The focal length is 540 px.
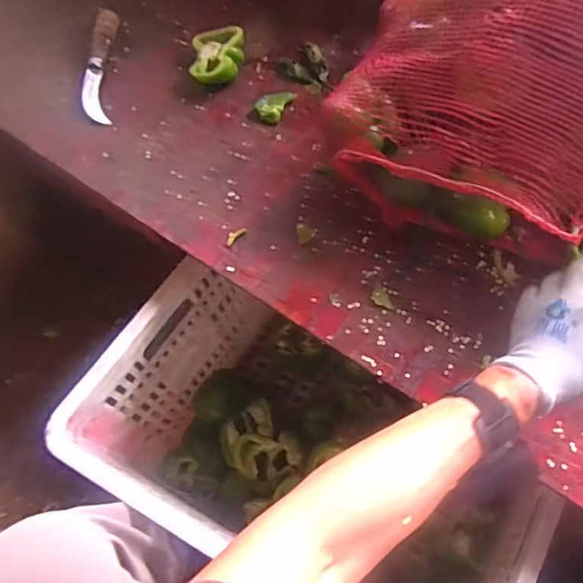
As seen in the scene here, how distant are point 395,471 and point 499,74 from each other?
14.07 inches

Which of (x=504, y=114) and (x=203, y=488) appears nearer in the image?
(x=504, y=114)

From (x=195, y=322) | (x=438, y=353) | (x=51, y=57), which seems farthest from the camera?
(x=51, y=57)

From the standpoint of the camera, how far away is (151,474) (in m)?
0.863

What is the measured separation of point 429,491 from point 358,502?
5.4 centimetres

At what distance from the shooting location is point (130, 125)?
75.4cm

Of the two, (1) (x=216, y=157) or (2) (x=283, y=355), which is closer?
(1) (x=216, y=157)

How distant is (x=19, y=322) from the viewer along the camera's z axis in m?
1.084

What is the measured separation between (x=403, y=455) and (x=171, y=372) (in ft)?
1.661

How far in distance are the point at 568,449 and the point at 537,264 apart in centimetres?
20.0

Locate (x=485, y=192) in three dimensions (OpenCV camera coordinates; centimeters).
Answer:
(19.0, -9.7, 50.1)

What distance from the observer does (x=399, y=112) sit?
1.731 feet

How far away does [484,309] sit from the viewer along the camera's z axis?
55.3cm

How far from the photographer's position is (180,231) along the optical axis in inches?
25.66

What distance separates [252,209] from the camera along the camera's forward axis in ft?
2.165

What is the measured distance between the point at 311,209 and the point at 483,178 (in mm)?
213

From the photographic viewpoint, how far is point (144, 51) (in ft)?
2.749

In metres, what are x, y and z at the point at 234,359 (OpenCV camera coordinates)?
(-0.084, 0.115, 0.950)

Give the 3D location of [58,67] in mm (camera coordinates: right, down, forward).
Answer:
(-316, -317, 859)

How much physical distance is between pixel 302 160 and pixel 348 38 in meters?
0.244

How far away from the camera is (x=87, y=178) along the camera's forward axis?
27.53 inches

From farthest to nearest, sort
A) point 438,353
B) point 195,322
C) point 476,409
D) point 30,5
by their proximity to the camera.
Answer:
1. point 30,5
2. point 195,322
3. point 438,353
4. point 476,409

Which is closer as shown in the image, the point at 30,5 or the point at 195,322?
the point at 195,322
